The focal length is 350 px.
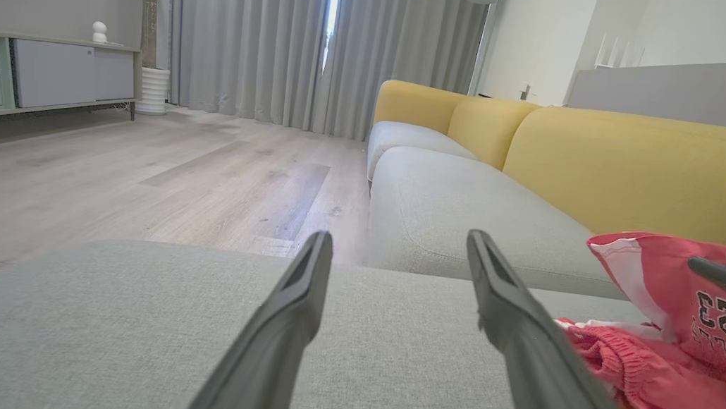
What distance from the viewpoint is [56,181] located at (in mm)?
1410

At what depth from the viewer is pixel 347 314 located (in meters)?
0.326

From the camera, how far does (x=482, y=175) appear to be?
1206 mm

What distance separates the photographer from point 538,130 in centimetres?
136.2

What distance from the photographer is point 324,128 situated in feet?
11.934

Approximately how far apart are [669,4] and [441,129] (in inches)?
61.10

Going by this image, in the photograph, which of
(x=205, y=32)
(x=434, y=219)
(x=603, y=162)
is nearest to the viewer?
(x=434, y=219)

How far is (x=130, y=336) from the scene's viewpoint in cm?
26.9

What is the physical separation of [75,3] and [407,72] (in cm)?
255.8

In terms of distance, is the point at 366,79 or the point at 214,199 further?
the point at 366,79

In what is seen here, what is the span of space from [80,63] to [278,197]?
143.1 centimetres

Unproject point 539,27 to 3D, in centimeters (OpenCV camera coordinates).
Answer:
(113.5, -114.7, 212.7)

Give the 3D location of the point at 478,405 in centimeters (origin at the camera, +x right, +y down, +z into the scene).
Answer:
(8.5, 14.8, 24.1)

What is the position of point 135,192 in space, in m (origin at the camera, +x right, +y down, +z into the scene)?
(-0.893, -0.045, 1.433)

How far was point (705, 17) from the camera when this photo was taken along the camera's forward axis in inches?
48.44

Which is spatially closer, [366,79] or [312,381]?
[312,381]

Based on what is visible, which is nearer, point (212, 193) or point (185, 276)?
point (185, 276)

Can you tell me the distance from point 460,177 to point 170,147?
180.7cm

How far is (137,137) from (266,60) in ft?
5.389

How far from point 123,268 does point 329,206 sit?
51.21 inches

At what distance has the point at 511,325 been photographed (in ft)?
0.241

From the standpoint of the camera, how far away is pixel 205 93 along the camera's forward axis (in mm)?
3544

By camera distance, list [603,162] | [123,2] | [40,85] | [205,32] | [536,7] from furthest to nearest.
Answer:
[205,32]
[123,2]
[536,7]
[40,85]
[603,162]
